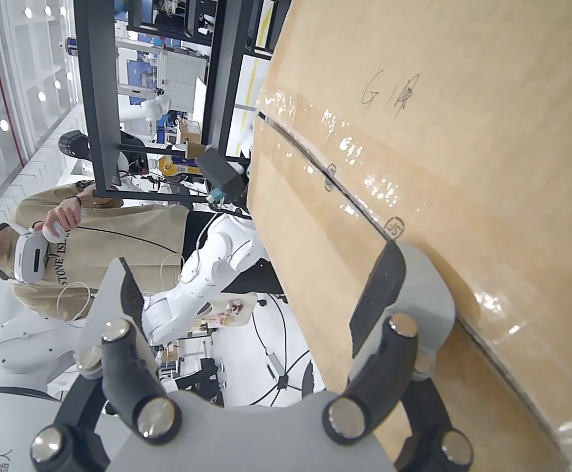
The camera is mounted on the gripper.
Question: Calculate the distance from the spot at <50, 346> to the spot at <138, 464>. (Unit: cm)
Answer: 56.3 centimetres

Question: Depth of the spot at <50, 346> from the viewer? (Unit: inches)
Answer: 16.3 inches

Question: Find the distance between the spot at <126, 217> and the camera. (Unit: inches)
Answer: 34.9 inches

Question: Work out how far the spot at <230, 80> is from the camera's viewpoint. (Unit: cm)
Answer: 62.4 centimetres

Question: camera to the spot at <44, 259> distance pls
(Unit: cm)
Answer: 71.9 centimetres

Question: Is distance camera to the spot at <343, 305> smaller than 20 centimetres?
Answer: yes

